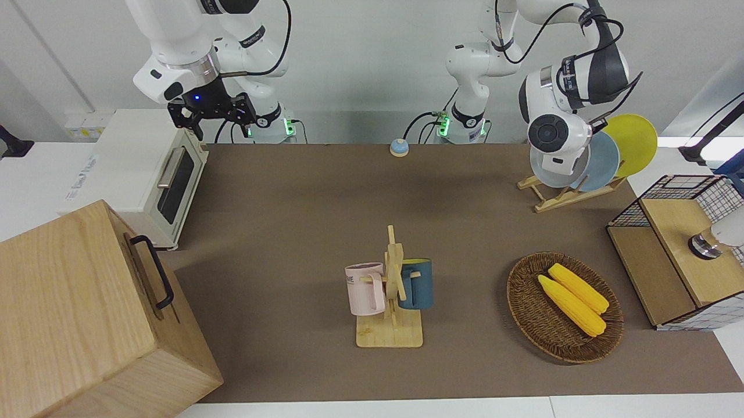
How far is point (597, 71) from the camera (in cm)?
62.2
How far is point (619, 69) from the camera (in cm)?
61.3
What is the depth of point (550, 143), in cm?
66.6
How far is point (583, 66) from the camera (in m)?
0.638
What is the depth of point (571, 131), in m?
0.653
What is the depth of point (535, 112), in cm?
68.1
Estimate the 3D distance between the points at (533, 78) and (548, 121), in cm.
10.5
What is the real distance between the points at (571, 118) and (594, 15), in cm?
19.7
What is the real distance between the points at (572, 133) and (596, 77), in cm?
10.0
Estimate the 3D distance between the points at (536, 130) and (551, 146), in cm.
4.1
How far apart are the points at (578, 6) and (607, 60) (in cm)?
15.1
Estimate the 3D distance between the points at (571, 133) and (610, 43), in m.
0.167
